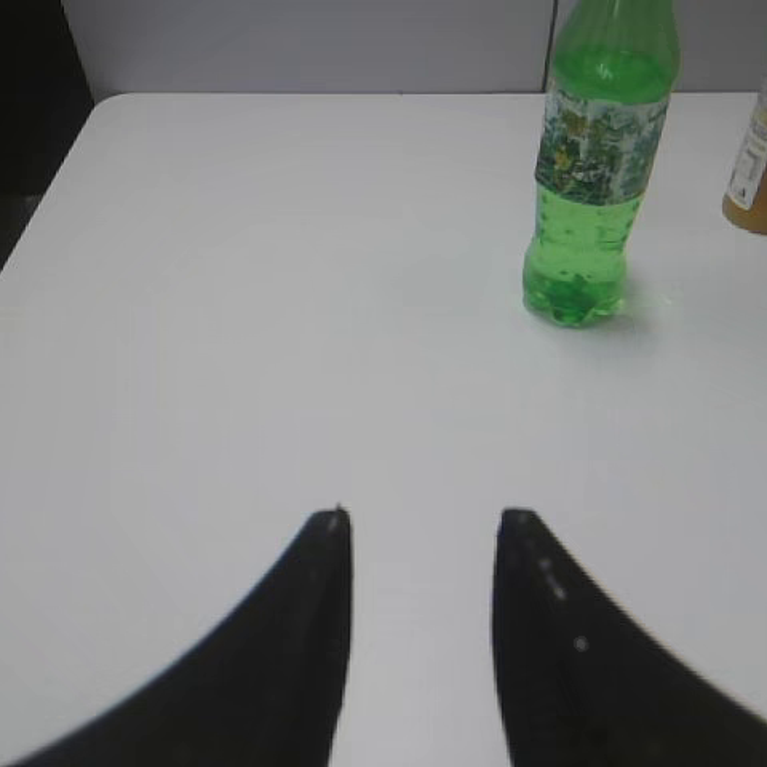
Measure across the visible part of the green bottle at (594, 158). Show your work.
Actual size: about 6.0 cm
Opposite edges: (541, 150), (651, 168)
Size in the image = sqrt((651 - 541)^2 + (168 - 150)^2) = 111 px
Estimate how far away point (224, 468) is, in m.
0.423
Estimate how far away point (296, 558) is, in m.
0.100
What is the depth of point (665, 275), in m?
0.546
